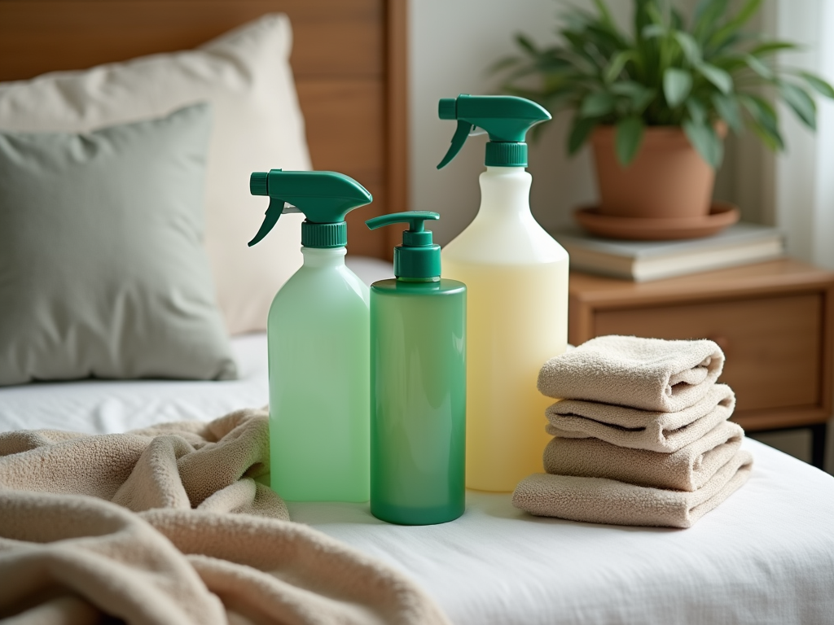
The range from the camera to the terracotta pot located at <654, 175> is 1.78 meters.
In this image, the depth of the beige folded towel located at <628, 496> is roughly 1.01 meters.
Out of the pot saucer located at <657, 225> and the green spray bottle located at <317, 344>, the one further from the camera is the pot saucer.
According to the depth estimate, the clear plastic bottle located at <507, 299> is 1.04 meters from the camera.
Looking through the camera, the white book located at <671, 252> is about 1.73 meters away.
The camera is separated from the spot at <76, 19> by 1.73 meters.
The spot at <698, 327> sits 1.72 meters from the camera.
